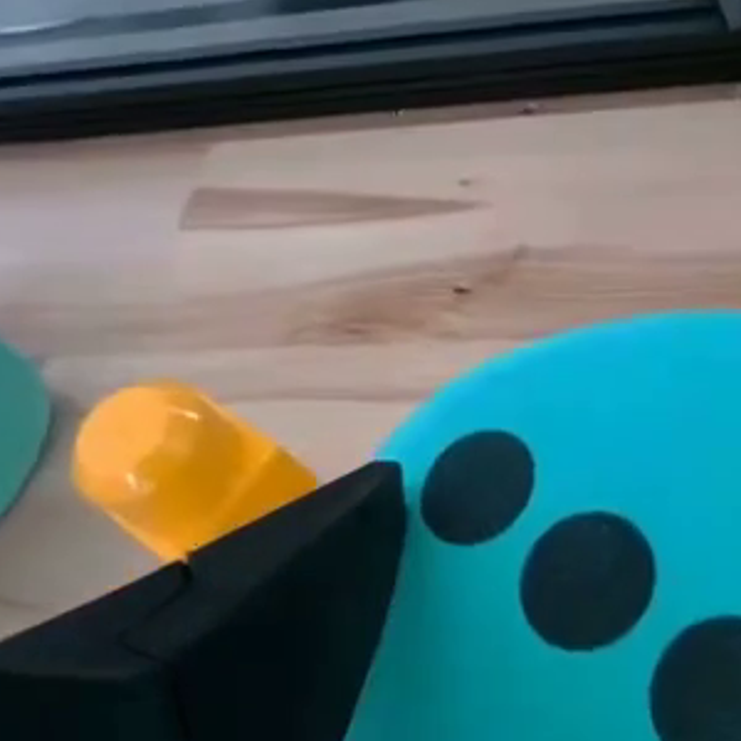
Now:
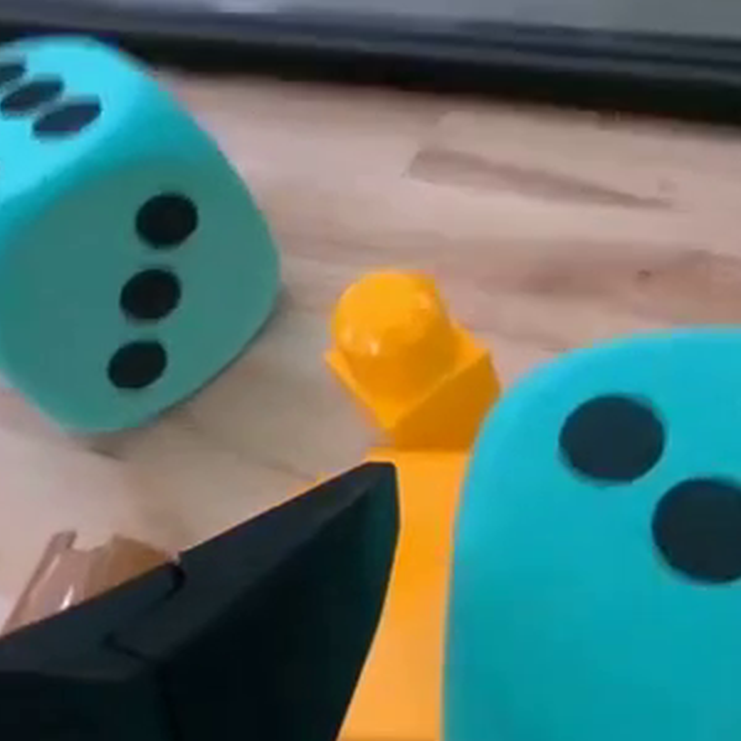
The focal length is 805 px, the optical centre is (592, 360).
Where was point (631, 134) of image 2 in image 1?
[421, 129]
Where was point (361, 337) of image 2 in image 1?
[114, 475]
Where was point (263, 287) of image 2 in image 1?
[25, 412]
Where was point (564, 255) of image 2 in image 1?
[370, 288]
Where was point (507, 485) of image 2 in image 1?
hidden
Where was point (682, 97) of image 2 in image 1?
[466, 77]
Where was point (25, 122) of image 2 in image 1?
out of view
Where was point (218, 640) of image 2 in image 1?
on the gripper
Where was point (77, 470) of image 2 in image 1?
out of view
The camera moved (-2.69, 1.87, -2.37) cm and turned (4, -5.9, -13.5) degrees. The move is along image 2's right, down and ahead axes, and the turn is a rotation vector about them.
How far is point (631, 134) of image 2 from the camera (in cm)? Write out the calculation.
Same point in image 1: (421, 129)
Lens distortion: small
Corrected for the turn = (421, 129) rotated by (-4, 5.9, 13.5) degrees = (558, 168)
Shift in x = 558 - 631 = -73 px
Pixels from centre = 558 - 592 = -34 px
Depth = (focal length * move right - pixels from centre * move ahead) / shift = (805 * (-2.69) - (-34) * (-2.37)) / (-73) = (-2165.45 - 80.58) / (-73) = -2246.03 / (-73) = 30.8 cm
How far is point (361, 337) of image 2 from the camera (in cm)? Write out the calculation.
Same point in image 1: (114, 475)
Lens distortion: small
Corrected for the turn = (114, 475) rotated by (-4, 5.9, 13.5) degrees = (197, 424)
Shift in x = 197 - 361 = -164 px
Pixels from centre = 197 - 592 = -395 px
Depth = (focal length * move right - pixels from centre * move ahead) / shift = (805 * (-2.69) - (-395) * (-2.37)) / (-164) = (-2165.45 - 936.15) / (-164) = -3101.6 / (-164) = 18.9 cm
